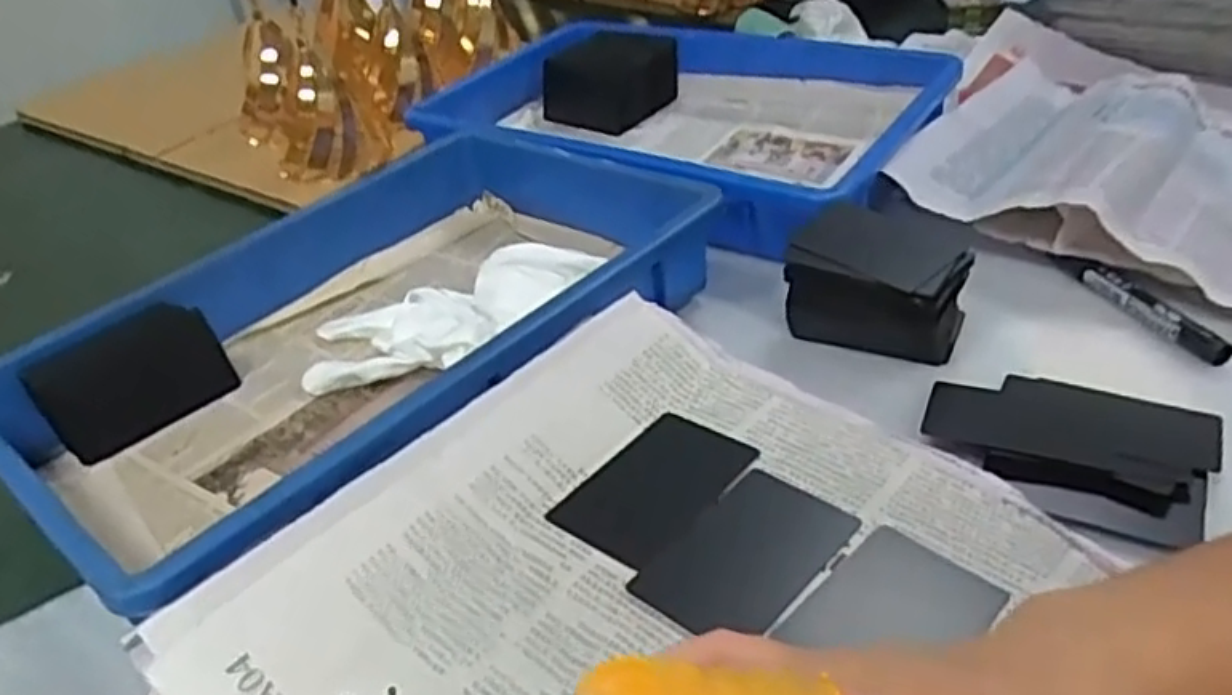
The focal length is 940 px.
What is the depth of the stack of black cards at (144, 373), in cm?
53.5
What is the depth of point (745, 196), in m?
0.692
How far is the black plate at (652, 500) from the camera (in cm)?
40.6
